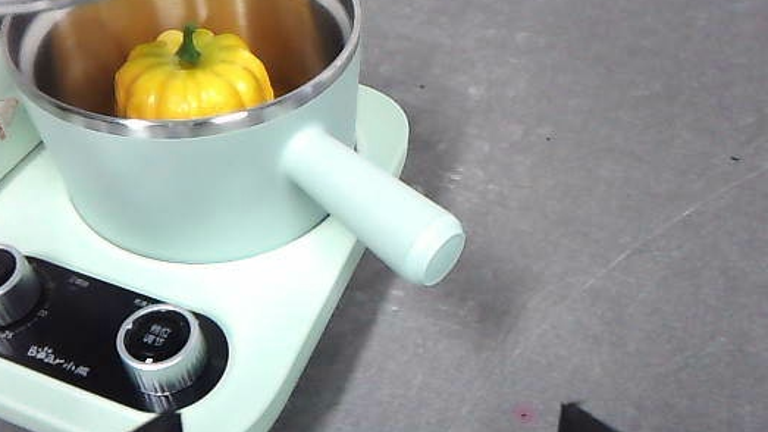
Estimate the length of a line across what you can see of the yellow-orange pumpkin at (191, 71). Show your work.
Physical size ≈ 7.6 cm
Edges: (114, 76), (265, 67)
Apparent size = sqrt((265 - 114)^2 + (76 - 67)^2) = 151 px
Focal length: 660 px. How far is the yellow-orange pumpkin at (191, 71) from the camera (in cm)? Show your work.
Distance = focal length * physical size / apparent size = 660 * 7.6 / 151 = 33.2 cm
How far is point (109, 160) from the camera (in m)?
0.277
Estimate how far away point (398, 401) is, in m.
0.341
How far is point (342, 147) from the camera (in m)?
0.283
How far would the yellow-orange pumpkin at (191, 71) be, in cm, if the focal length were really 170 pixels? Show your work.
Distance = focal length * physical size / apparent size = 170 * 7.6 / 151 = 8.6 cm
